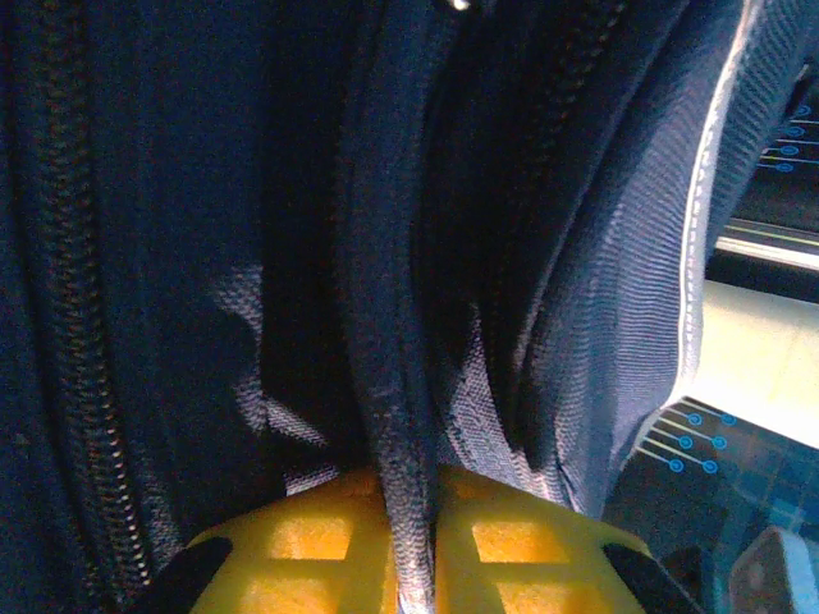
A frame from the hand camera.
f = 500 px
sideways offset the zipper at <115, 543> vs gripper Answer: Approximately 2.0 in to the left.
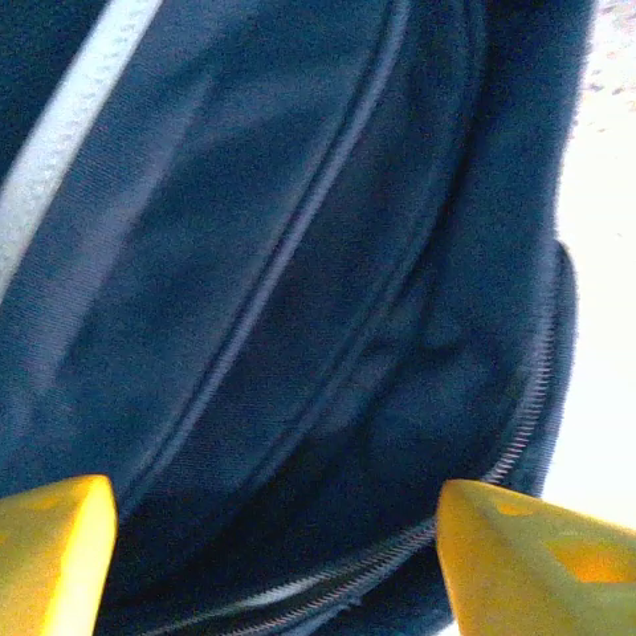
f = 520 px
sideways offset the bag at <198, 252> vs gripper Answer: Approximately 0.8 in to the left.
